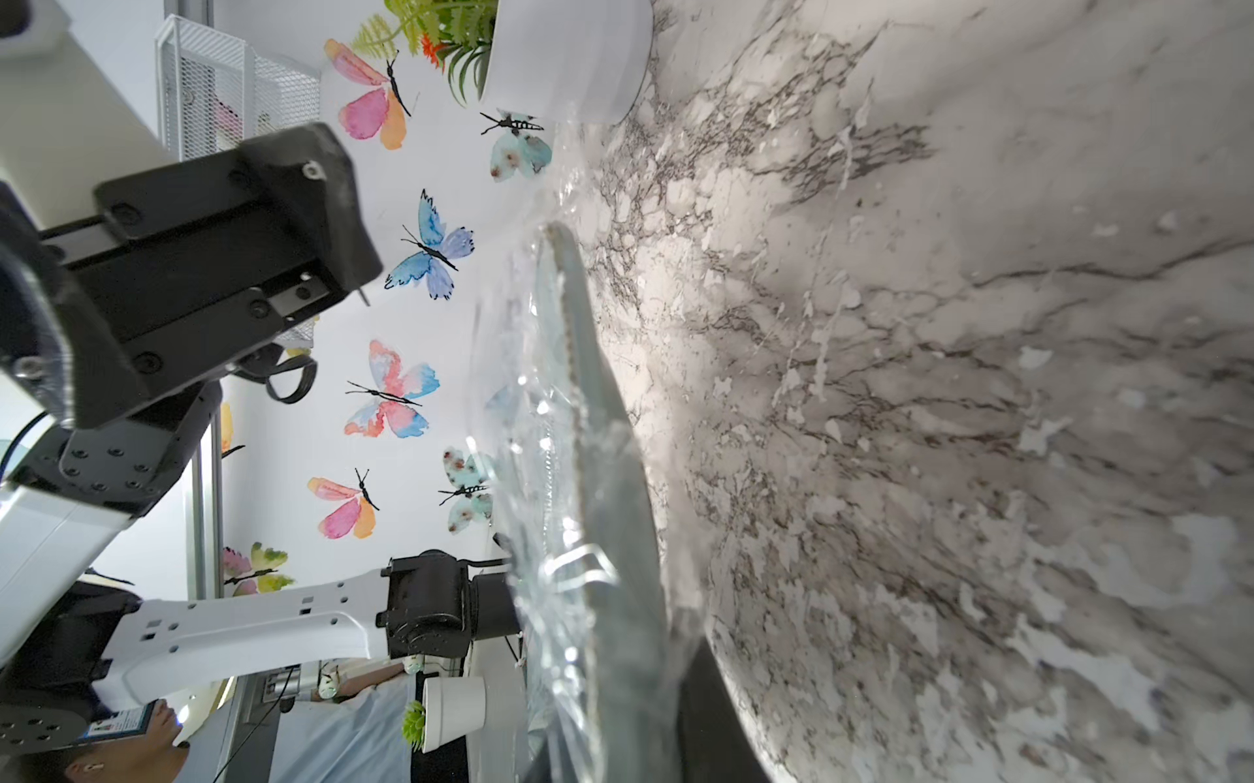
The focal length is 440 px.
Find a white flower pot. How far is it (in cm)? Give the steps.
Location: (568, 61)
Endpoints: (491, 50), (646, 63)
Apparent size = √((646 - 491)² + (63 - 50)²) = 156 px
True size ≈ 11.7 cm
Distance from the camera = focal length × true size / apparent size = 440 × 11.7 / 156 = 33.0 cm
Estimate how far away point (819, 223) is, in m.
0.184
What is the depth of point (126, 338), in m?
0.143
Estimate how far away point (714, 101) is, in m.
0.259
